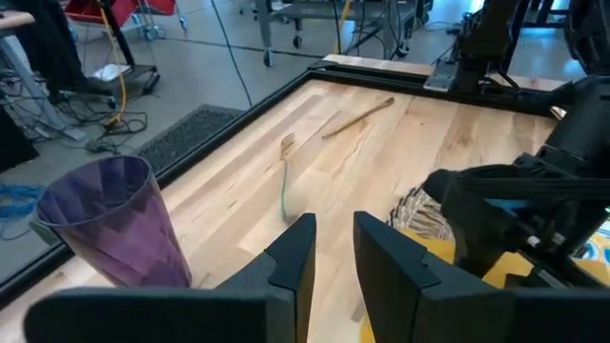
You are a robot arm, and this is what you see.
I'd like to know the distance between the point at (559, 129) and the point at (90, 145). (in millimeters) A rough figure will do. Leave out the unit.

2570

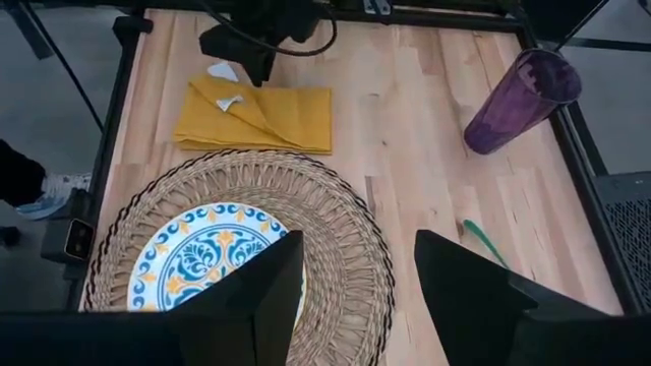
I'd like to know the distance between the point at (39, 266) and the point at (472, 201). (in millimeters) A rough figure will do. Leave out the unit.

1344

